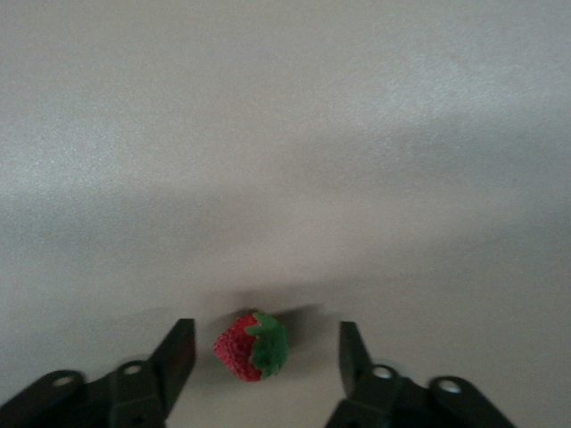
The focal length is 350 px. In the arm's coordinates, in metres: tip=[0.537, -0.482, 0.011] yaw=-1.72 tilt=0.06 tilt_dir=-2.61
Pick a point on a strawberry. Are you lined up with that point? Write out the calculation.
Strawberry: at (252, 346)
Going straight down, the gripper lands at: (266, 348)
Gap right in the image ≈ -0.006 m
Gap up in the image ≈ 0.005 m
Image right, in the arm's axes = (cos(yaw), sin(yaw)) = (cos(-1.72), sin(-1.72)) = (-0.149, -0.989)
Image up, in the arm's axes = (-sin(yaw), cos(yaw)) = (0.989, -0.149)
Move = gap right * image right + gap up * image up = -0.006 * (-0.149, -0.989) + 0.005 * (0.989, -0.149) = (0.006, 0.005) m
Target = tip + move = (0.537, -0.482) + (0.006, 0.005) = (0.543, -0.477) m
Distance to move = sqrt(0.006^2 + 0.005^2) = 0.008 m
Lined up (within 0.02 m)? 0.008 < 0.02, so yes
